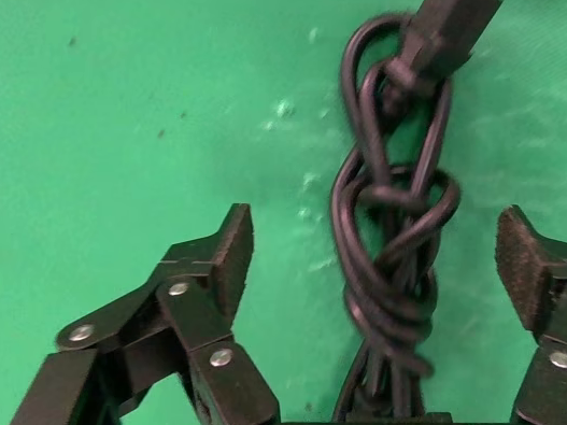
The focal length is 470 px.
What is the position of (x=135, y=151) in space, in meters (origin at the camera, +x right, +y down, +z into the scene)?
(-0.053, -0.022, 0.178)

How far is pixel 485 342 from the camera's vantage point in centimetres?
16.8

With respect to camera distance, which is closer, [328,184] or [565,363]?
[565,363]

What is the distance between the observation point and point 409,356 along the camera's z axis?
6.11 inches

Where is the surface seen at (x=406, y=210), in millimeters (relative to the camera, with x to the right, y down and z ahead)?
(40, -1, 148)

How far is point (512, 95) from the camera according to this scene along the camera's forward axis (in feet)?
0.487

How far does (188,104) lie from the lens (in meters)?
0.171

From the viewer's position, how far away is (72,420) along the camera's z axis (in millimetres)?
85

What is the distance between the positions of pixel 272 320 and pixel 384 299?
0.164 ft

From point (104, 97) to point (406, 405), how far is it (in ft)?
0.501

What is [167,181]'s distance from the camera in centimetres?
17.8

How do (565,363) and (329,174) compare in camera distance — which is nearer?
(565,363)

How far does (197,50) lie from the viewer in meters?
0.167

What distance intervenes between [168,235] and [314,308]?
0.200 feet

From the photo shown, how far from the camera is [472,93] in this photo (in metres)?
0.151

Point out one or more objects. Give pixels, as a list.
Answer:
- power cord (390, 231)

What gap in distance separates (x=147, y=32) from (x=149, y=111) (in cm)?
2.7

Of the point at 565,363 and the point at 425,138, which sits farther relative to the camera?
the point at 425,138
